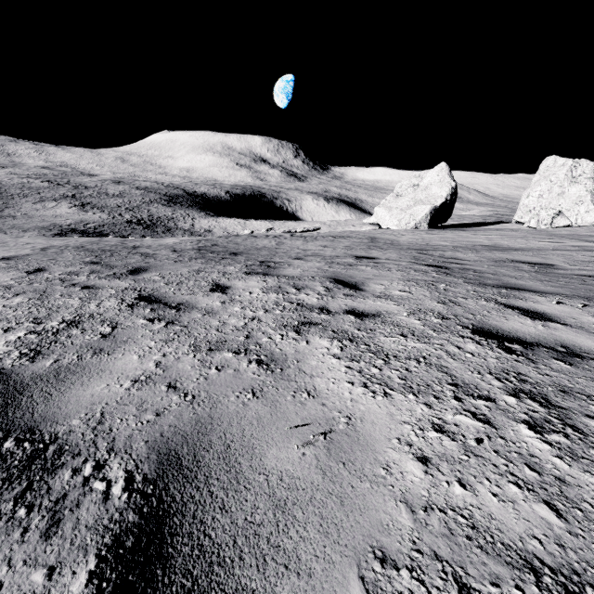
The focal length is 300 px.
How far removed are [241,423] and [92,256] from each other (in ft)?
27.5

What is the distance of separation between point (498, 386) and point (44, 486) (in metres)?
2.65

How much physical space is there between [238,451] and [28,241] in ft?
59.0

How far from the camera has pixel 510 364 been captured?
93.3 inches

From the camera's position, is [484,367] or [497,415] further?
[484,367]

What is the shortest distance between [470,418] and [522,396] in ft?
1.73

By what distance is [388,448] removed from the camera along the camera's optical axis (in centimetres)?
156

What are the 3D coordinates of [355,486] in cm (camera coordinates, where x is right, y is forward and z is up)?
(26, 135, -86)

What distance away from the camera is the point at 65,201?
6475 centimetres

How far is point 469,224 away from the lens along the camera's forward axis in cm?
3391

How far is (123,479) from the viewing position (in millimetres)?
1355

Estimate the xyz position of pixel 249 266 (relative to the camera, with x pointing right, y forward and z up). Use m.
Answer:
(-1.09, 6.76, 0.69)

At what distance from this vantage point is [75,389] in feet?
6.60

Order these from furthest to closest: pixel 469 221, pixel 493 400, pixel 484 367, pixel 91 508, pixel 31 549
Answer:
pixel 469 221 → pixel 484 367 → pixel 493 400 → pixel 91 508 → pixel 31 549

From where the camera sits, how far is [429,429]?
1683 millimetres

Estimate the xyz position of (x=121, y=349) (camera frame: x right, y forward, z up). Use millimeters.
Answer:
(-1538, 2598, -459)

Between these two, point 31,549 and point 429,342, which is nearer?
point 31,549

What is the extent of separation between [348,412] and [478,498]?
741mm

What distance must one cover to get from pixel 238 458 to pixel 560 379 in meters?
2.36

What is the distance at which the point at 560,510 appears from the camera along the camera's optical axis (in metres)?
1.25

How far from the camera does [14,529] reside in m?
1.15

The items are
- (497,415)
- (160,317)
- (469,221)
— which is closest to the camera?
(497,415)

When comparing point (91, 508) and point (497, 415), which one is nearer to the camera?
point (91, 508)
